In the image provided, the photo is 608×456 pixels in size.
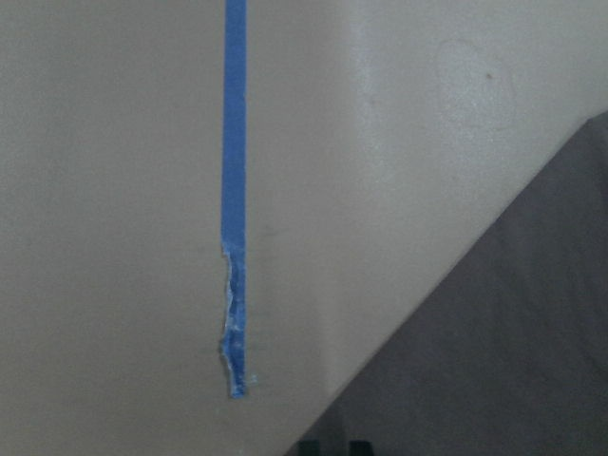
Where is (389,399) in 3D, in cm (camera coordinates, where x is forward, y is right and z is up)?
(17.1, 3.3, -6.6)

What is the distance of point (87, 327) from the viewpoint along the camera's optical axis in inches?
6.65

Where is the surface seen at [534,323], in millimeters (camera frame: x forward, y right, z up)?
(184, 96, -39)

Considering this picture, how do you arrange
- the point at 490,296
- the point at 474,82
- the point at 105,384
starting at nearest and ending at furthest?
the point at 105,384, the point at 490,296, the point at 474,82

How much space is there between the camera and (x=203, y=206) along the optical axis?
18.5cm

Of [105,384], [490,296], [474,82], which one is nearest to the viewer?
[105,384]

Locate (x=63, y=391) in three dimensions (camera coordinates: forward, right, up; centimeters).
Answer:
(16.2, -8.9, -6.0)

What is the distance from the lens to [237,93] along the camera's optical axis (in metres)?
0.20

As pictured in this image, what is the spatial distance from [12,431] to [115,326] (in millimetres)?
50

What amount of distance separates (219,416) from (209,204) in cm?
8.3

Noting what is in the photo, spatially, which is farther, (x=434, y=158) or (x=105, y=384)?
(x=434, y=158)

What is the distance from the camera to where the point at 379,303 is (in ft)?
0.59

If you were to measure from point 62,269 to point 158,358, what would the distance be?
52 mm

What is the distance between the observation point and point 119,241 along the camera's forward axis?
0.18 m

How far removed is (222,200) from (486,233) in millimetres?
115

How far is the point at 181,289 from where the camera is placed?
17.6 centimetres

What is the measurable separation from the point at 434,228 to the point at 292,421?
98 mm

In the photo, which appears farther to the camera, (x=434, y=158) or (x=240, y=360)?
(x=434, y=158)

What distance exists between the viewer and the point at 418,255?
188 millimetres

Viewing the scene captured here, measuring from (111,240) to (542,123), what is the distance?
0.20m

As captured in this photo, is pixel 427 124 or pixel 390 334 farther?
pixel 427 124

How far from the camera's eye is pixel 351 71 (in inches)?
8.17

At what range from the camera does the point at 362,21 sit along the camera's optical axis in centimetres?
21.5
